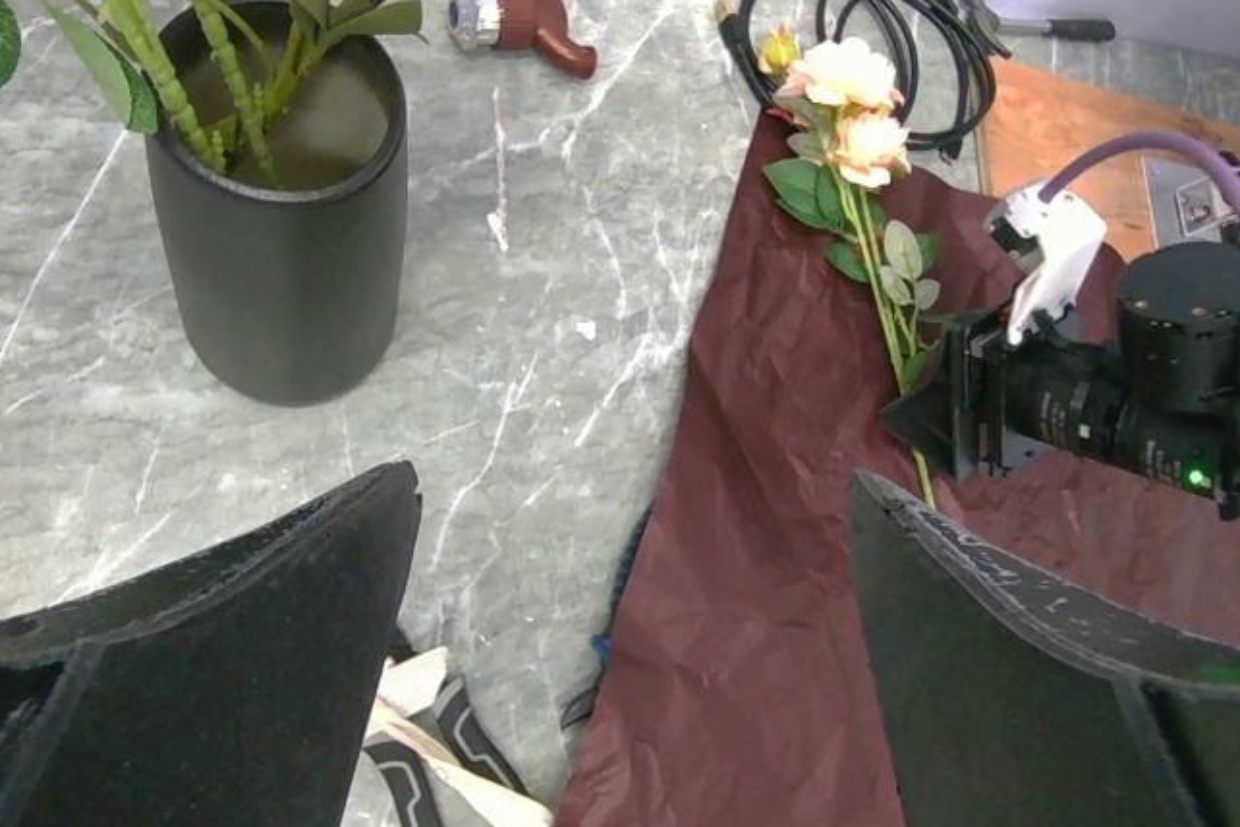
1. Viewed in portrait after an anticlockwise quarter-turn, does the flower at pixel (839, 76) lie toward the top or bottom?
top
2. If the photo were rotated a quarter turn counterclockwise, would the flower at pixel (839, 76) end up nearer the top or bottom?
top
